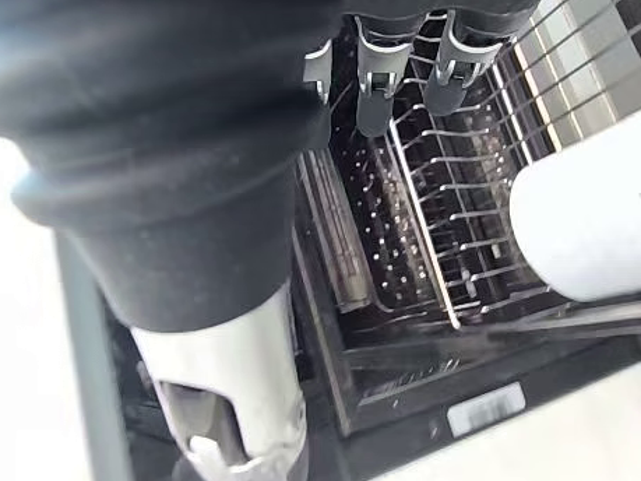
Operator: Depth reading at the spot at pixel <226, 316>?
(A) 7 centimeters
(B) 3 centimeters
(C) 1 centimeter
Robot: (A)
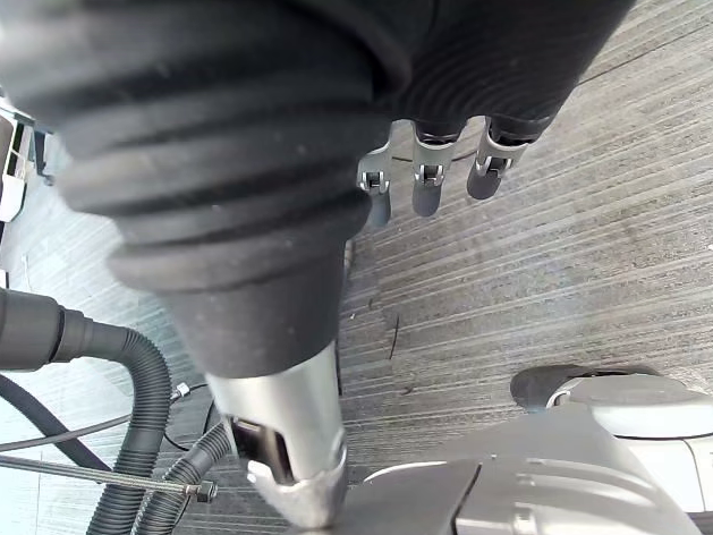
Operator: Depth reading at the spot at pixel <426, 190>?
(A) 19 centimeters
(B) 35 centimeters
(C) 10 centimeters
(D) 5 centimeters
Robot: (A)
